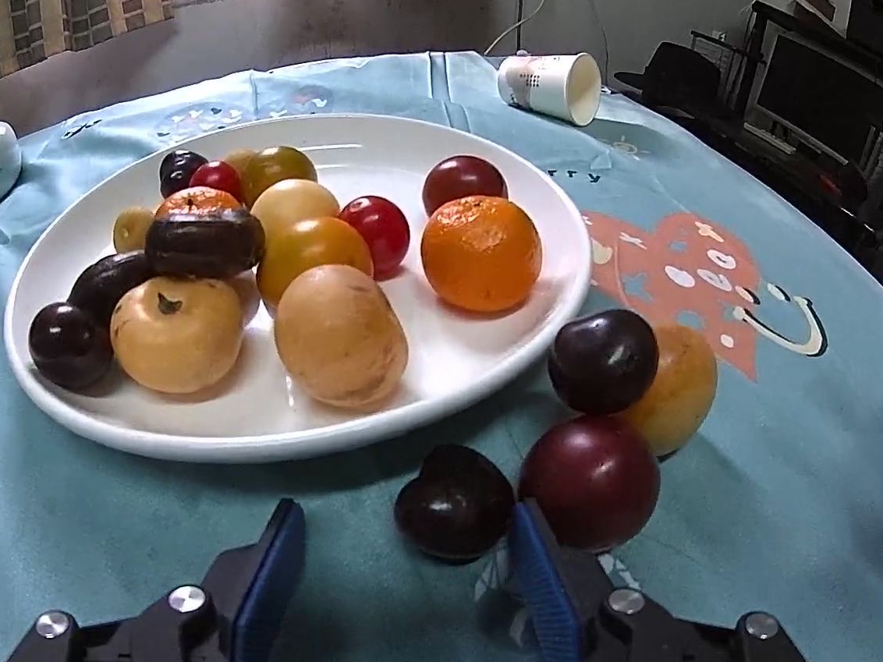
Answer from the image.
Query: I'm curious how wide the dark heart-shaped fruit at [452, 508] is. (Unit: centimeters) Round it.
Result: 3cm.
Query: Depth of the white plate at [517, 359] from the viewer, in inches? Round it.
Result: 5in.
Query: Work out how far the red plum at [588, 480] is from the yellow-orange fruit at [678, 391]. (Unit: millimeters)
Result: 43mm.
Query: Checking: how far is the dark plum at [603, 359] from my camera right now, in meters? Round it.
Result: 0.11m.
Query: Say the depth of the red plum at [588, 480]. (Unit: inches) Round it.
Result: 4in.
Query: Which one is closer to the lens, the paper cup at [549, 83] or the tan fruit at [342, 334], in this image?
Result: The tan fruit.
